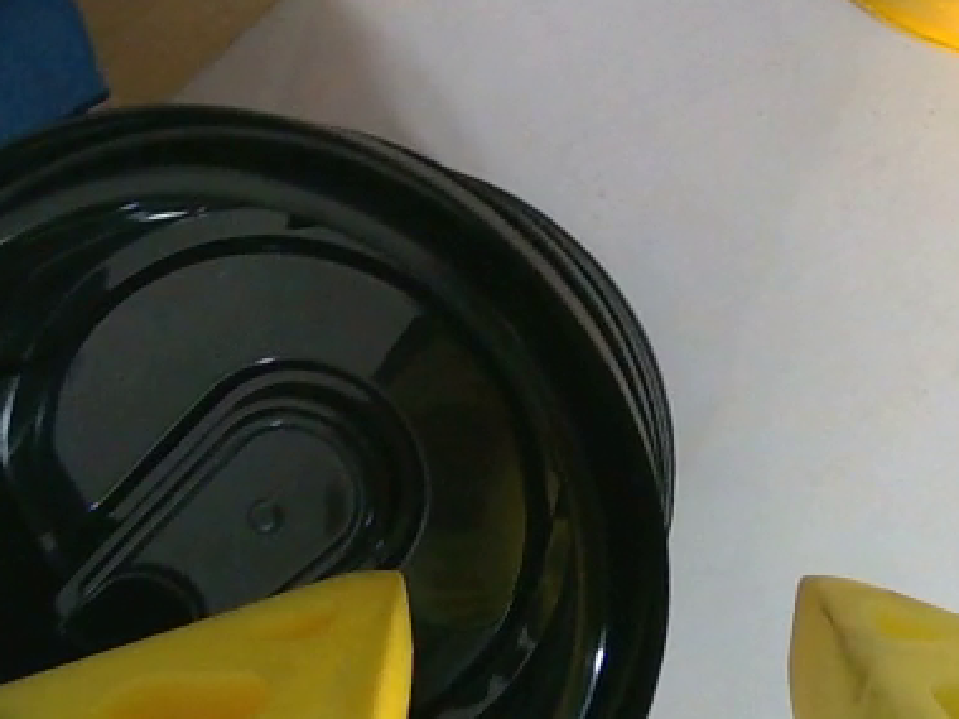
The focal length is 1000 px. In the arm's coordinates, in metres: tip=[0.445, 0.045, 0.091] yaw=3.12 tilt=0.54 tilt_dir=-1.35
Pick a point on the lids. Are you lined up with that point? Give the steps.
Lids: pixel (165, 346)
Spot straight below the gripper: (602, 624)
Gap right in the picture ≈ -0.052 m
Gap up in the picture ≈ 0.025 m
Picture right, in the arm's axes = (cos(yaw), sin(yaw)) = (cos(3.12), sin(3.12)) = (-1.000, 0.022)
Picture up, in the arm's axes = (-sin(yaw), cos(yaw)) = (-0.022, -1.000)
Move = gap right × picture right + gap up × picture up = -0.052 × (-1.000, 0.022) + 0.025 × (-0.022, -1.000) = (0.051, -0.026) m
New position = tip + move = (0.445, 0.045) + (0.051, -0.026) = (0.496, 0.019) m
Length of the move = √(0.051² + (-0.026)²) = 0.057 m
Lined up (within 0.02 m)? 0.057 ≥ 0.02, so no
